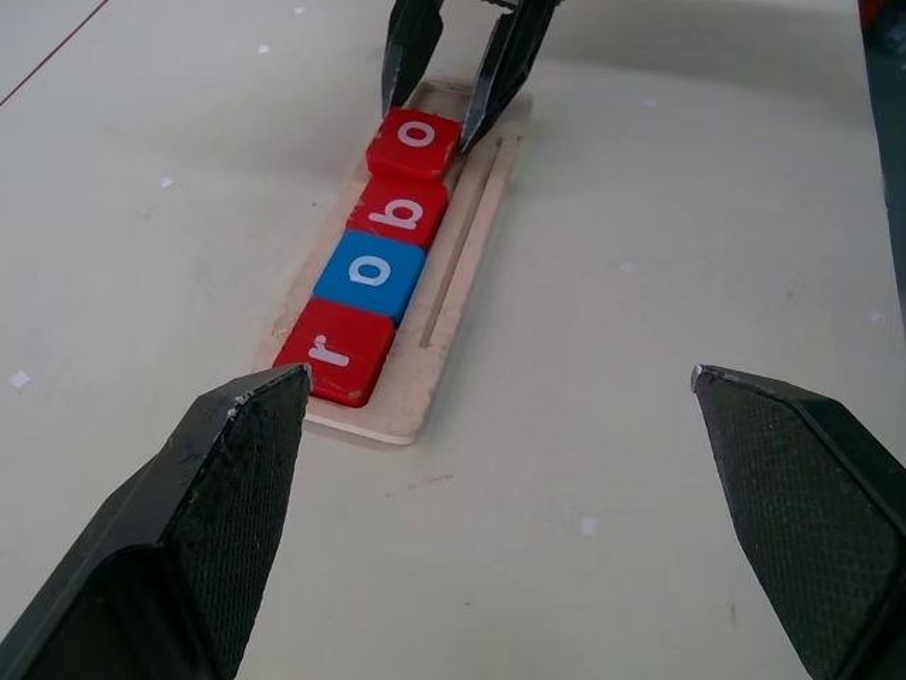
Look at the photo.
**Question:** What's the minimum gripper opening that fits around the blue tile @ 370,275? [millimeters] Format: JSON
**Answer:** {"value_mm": 30}

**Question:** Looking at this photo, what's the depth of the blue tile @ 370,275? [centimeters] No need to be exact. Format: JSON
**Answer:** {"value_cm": 19}

